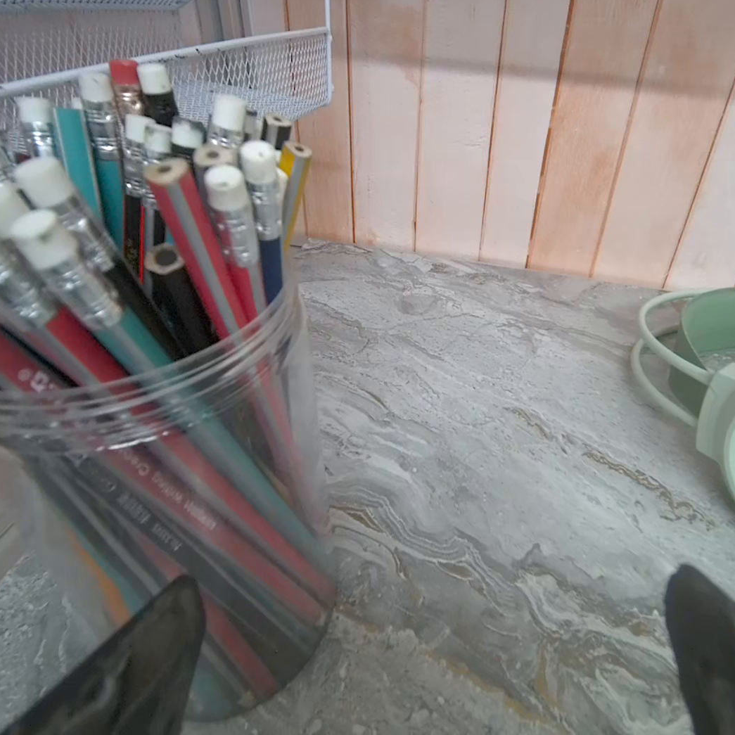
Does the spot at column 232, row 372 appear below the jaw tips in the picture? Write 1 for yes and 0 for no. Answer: 0.
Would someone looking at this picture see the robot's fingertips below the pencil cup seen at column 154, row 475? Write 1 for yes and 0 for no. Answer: 1.
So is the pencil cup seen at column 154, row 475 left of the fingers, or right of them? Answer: Left.
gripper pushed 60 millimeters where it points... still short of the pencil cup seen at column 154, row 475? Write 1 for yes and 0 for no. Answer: 0
